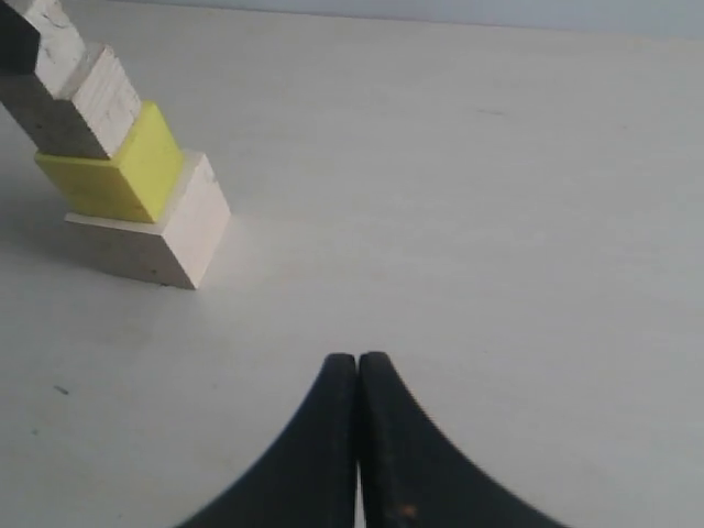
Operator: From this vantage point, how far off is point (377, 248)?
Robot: Around 45.6 cm.
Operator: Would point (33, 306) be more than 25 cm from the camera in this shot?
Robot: Yep.
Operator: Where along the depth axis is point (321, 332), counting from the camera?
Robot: Estimated at 41.6 cm.
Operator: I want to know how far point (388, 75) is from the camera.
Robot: The camera is 58.2 cm from point (388, 75).
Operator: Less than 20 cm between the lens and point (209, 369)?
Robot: Nope.
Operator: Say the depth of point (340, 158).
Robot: Around 51.8 cm.
